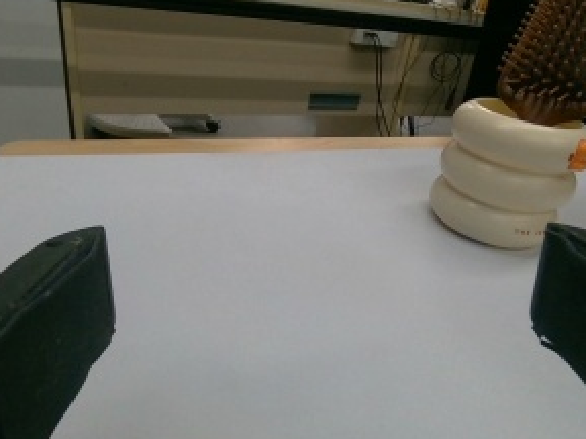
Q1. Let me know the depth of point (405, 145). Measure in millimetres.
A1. 596 mm

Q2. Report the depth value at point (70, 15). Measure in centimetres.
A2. 118.4 cm

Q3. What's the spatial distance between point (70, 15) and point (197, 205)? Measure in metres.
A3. 1.134 m

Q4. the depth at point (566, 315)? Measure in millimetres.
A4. 85 mm

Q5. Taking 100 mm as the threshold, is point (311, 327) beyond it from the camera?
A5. yes

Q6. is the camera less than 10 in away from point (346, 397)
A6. yes

